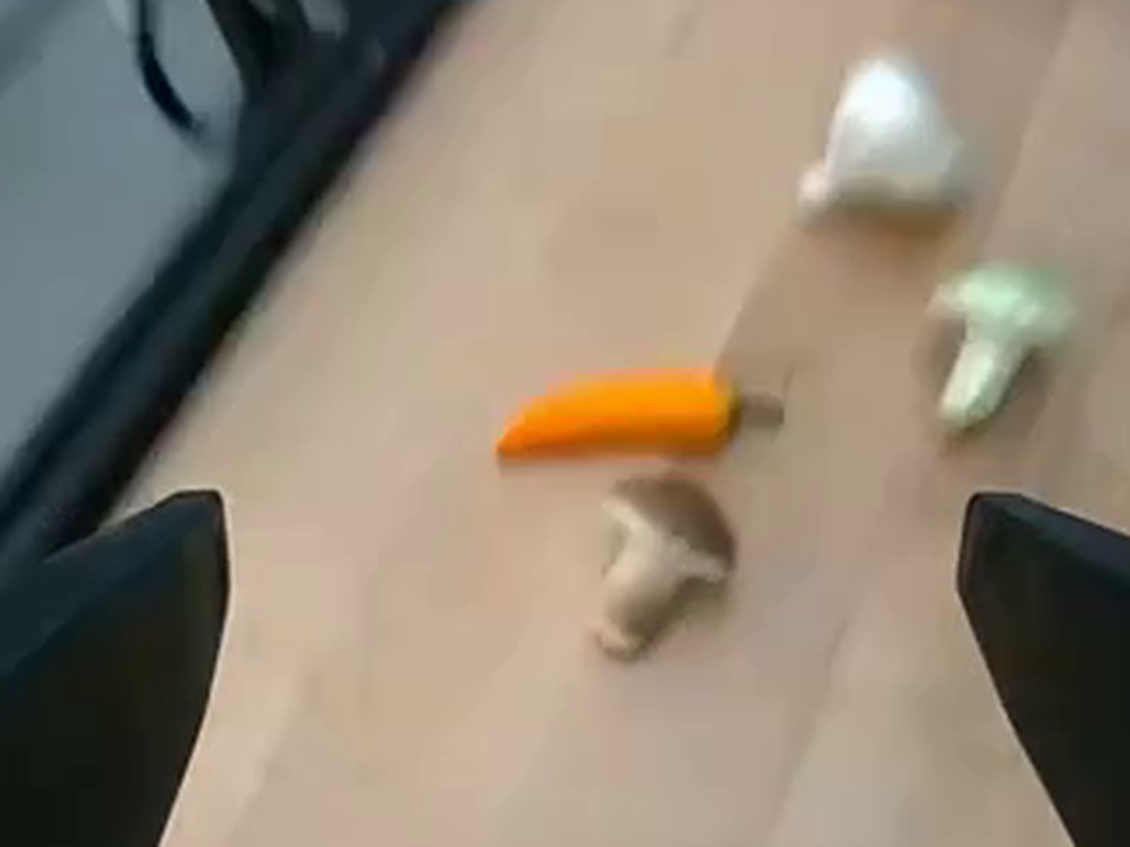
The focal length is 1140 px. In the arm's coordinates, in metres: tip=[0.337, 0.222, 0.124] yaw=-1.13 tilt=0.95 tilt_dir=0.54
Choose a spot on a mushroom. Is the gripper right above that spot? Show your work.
Mushroom: at (662, 558)
Spot straight below the gripper: (646, 839)
Offset right in the picture ≈ 0.008 m
Offset up in the picture ≈ 0.054 m
Picture right, in the arm's axes = (cos(yaw), sin(yaw)) = (cos(-1.13), sin(-1.13)) = (0.427, -0.904)
Picture up, in the arm's axes = (-sin(yaw), cos(yaw)) = (0.904, 0.427)
Move = offset right × picture right + offset up × picture up = 0.008 × (0.427, -0.904) + 0.054 × (0.904, 0.427) = (0.052, 0.016) m
Target = tip + move = (0.337, 0.222) + (0.052, 0.016) = (0.389, 0.238) m
Distance to move = √(0.052² + 0.016²) = 0.054 m
Lined up (within 0.02 m)? 0.054 ≥ 0.02, so no
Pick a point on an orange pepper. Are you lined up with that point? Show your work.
Orange pepper: at (634, 411)
Spot straight below the gripper: (646, 839)
Offset right in the picture ≈ 0.004 m
Offset up in the picture ≈ 0.086 m
Picture right, in the arm's axes = (cos(yaw), sin(yaw)) = (cos(-1.13), sin(-1.13)) = (0.427, -0.904)
Picture up, in the arm's axes = (-sin(yaw), cos(yaw)) = (0.904, 0.427)
Move = offset right × picture right + offset up × picture up = 0.004 × (0.427, -0.904) + 0.086 × (0.904, 0.427) = (0.079, 0.033) m
Target = tip + move = (0.337, 0.222) + (0.079, 0.033) = (0.416, 0.255) m
Distance to move = √(0.079² + 0.033²) = 0.086 m
Lined up (within 0.02 m)? 0.086 ≥ 0.02, so no
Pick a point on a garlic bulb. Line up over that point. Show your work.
Garlic bulb: at (879, 138)
Spot straight below the gripper: (646, 839)
Offset right in the picture ≈ 0.064 m
Offset up in the picture ≈ 0.140 m
Picture right, in the arm's axes = (cos(yaw), sin(yaw)) = (cos(-1.13), sin(-1.13)) = (0.427, -0.904)
Picture up, in the arm's axes = (-sin(yaw), cos(yaw)) = (0.904, 0.427)
Move = offset right × picture right + offset up × picture up = 0.064 × (0.427, -0.904) + 0.140 × (0.904, 0.427) = (0.154, 0.002) m
Target = tip + move = (0.337, 0.222) + (0.154, 0.002) = (0.491, 0.224) m
Distance to move = √(0.154² + 0.002²) = 0.154 m
Lined up already (within 0.02 m)? 0.154 ≥ 0.02, so no
